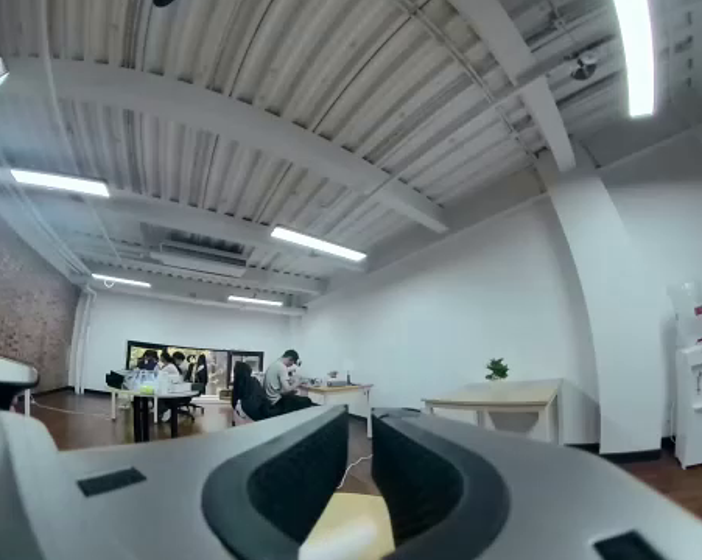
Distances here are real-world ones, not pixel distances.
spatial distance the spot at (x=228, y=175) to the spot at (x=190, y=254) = 177 centimeters.
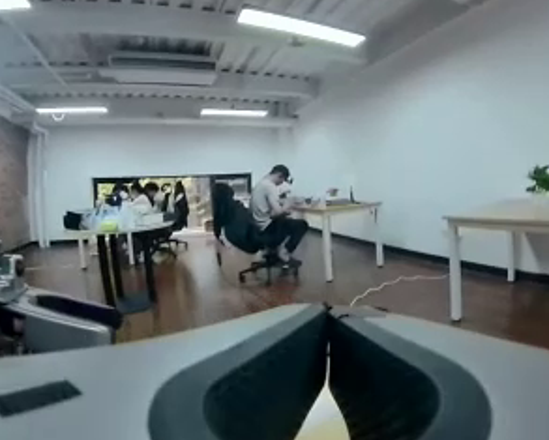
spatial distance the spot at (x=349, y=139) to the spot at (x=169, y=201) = 318 centimeters.
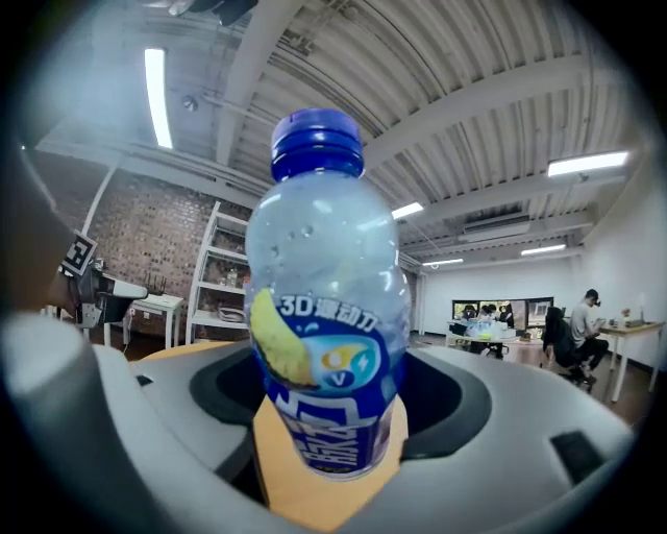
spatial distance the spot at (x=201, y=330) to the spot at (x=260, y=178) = 271 centimeters.
